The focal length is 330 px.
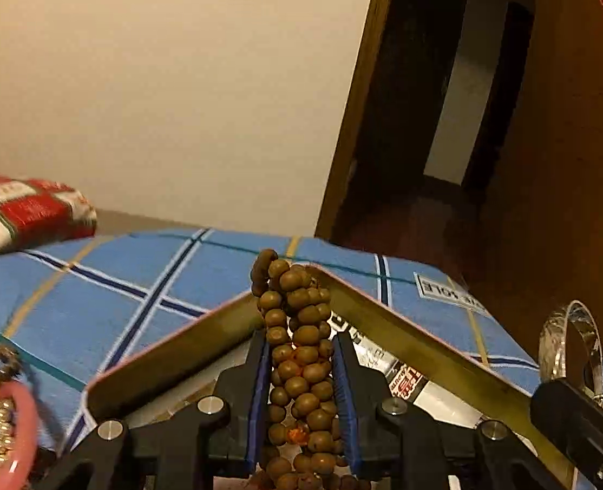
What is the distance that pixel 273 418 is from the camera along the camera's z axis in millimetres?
98

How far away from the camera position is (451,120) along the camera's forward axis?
254.9 cm

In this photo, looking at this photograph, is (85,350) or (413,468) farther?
(85,350)

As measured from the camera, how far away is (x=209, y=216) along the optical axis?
50.80 inches

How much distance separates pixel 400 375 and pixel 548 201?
46.93 inches

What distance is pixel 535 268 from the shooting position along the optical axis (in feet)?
3.316

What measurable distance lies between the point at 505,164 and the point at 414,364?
4.840ft

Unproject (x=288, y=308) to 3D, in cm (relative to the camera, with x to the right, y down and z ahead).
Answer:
(-0.5, 2.2, 11.3)

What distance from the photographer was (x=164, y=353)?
0.435 feet

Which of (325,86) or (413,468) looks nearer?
(413,468)

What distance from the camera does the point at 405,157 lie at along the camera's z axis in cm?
272.1

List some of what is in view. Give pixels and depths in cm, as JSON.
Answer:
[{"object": "blue cloth", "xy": [90, 295], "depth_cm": 18.9}, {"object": "tin box", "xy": [431, 354], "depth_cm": 16.5}]

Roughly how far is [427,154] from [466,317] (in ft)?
9.160

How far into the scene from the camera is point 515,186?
3.934 feet

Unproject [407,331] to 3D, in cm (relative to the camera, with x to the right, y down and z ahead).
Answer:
(5.8, 4.6, 17.0)

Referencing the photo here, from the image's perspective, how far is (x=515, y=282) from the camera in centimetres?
111.9

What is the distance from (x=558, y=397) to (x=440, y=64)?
2.907 metres

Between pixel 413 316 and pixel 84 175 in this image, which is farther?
pixel 84 175
